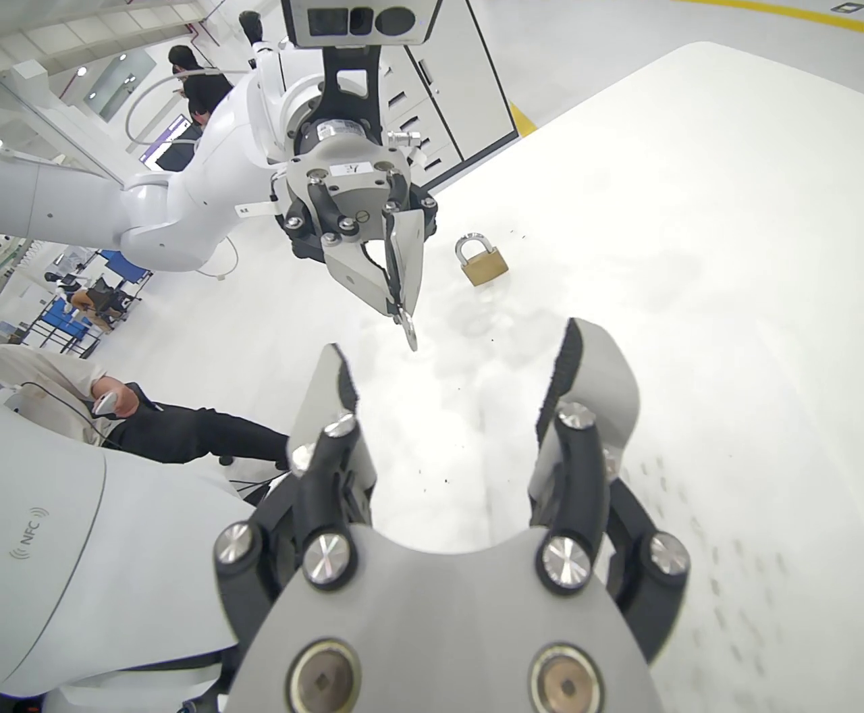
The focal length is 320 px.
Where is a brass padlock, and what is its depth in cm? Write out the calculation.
Location: (484, 266)
Edges: (462, 267), (495, 247)
Size in the image = sqrt((495 - 462)^2 + (267 - 247)^2) = 39 px
Actual size: about 4.1 cm
Depth = focal length * actual size / size in the image = 320 * 4.1 / 39 = 33.6 cm
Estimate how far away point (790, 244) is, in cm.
22.5
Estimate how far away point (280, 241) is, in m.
3.124
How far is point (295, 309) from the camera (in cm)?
217.7
